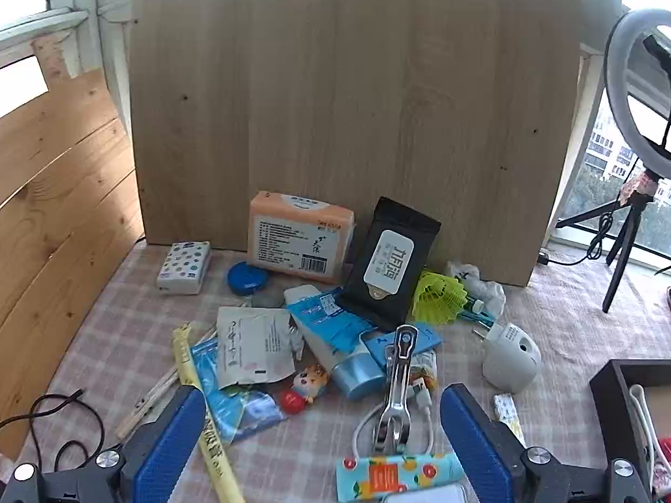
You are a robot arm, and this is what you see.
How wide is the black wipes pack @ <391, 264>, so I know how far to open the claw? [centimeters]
About 6.8 cm

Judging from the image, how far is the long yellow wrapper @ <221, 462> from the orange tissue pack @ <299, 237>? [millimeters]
About 229 mm

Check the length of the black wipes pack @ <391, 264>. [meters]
About 0.125 m

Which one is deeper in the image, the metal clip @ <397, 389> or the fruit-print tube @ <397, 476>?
The metal clip

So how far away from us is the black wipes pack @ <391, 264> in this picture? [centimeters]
About 34.1 cm

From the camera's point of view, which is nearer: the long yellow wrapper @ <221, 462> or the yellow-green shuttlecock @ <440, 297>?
The long yellow wrapper

